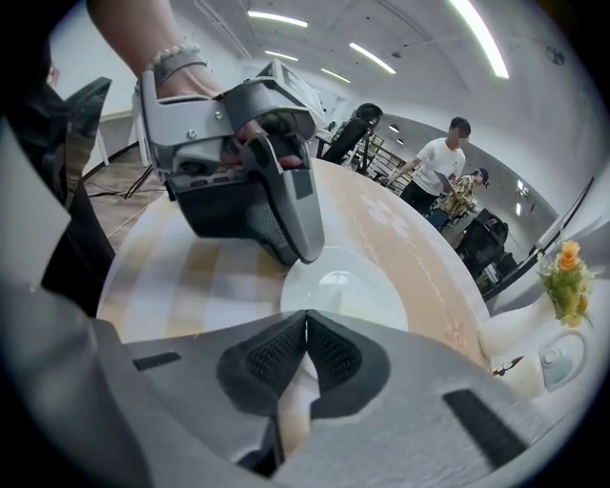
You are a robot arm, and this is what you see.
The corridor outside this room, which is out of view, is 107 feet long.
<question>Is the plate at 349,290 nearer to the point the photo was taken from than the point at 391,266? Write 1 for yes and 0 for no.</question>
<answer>1</answer>
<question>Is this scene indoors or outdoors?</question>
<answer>Indoors</answer>
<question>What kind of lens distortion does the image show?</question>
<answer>The image has a strong fisheye distortion with dark, rounded corners.</answer>
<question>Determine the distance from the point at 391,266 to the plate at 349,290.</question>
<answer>About 4.5 in</answer>
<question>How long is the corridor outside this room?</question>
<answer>The corridor is 107 feet long.</answer>
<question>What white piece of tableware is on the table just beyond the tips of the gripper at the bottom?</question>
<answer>Plate</answer>
